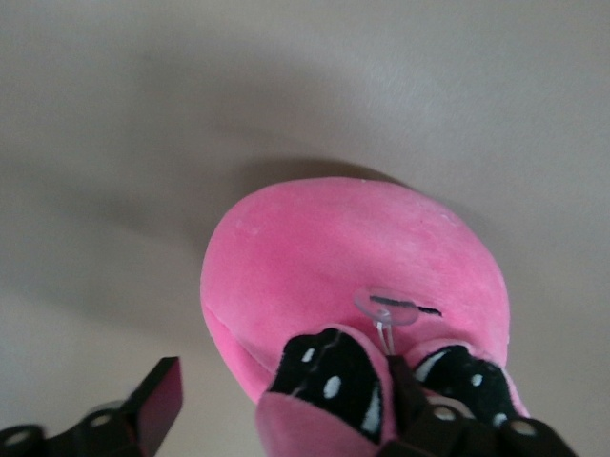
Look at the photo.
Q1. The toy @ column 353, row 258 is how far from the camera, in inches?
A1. Its depth is about 7.5in.

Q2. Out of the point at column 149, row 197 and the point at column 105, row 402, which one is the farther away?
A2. The point at column 105, row 402, it's more distant.

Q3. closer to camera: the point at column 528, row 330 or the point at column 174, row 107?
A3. The point at column 174, row 107 is closer.

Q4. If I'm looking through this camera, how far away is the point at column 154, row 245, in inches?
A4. 11.3in, roughly.

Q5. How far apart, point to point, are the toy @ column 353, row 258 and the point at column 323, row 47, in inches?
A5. 5.4in or so.

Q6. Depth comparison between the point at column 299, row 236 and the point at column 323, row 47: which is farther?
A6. The point at column 323, row 47 is further away.

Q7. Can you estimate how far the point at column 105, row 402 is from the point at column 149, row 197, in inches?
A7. I'd say 8.6in.

